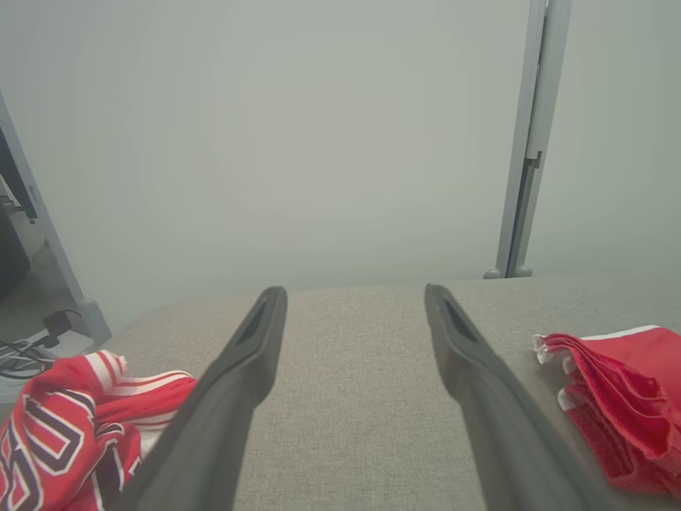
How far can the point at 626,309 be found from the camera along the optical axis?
398 millimetres

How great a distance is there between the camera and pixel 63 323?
113.8 centimetres

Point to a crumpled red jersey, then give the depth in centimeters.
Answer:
(64,440), 19.6 centimeters

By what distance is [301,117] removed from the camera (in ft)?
2.211

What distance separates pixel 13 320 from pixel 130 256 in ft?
3.082

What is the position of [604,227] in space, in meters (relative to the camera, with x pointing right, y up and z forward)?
(0.603, 0.065, 0.756)

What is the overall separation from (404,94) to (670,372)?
58.7 cm

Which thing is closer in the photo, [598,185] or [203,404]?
[203,404]

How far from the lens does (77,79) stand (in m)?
0.644

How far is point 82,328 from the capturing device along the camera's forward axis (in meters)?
1.152

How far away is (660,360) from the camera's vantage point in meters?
0.249

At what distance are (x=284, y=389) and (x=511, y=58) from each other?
680 mm

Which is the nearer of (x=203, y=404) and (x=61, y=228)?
(x=203, y=404)

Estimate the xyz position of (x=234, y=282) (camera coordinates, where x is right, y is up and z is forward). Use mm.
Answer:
(-243, -62, 817)

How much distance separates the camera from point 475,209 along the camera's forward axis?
2.446ft

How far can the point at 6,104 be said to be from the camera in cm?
65.8

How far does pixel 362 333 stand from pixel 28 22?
2.521 feet

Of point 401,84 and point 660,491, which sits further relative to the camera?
point 401,84
